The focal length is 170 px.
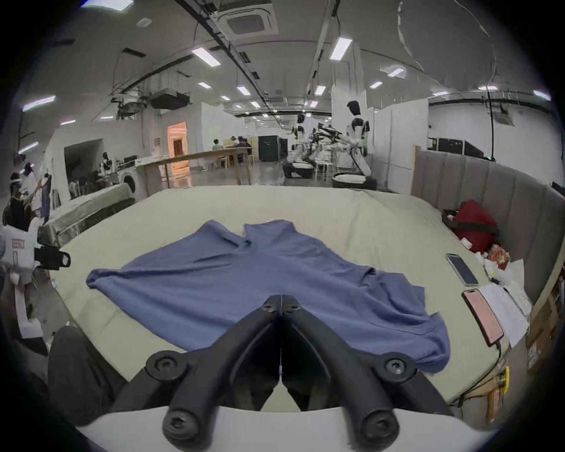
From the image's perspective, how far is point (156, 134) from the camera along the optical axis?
532.3 centimetres

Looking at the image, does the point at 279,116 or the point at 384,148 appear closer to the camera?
the point at 384,148

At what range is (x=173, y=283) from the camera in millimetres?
277

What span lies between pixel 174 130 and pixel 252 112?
373.7 cm

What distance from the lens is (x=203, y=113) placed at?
17.454ft

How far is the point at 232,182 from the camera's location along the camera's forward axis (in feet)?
13.142

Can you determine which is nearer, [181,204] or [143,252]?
[143,252]

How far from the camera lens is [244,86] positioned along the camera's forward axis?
17.181ft

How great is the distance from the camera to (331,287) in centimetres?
27.9

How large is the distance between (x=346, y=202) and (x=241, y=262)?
61.2 centimetres

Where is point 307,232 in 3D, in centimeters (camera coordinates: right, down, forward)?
(7.3, 1.7, 49.2)

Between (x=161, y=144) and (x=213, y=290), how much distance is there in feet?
28.117

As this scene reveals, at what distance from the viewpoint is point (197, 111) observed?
522.6 cm

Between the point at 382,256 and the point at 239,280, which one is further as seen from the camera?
the point at 382,256

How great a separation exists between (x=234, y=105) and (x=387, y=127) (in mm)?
6857

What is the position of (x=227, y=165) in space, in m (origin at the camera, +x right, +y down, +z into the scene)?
(-2.187, -2.429, 6.183)

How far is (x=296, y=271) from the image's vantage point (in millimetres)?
317
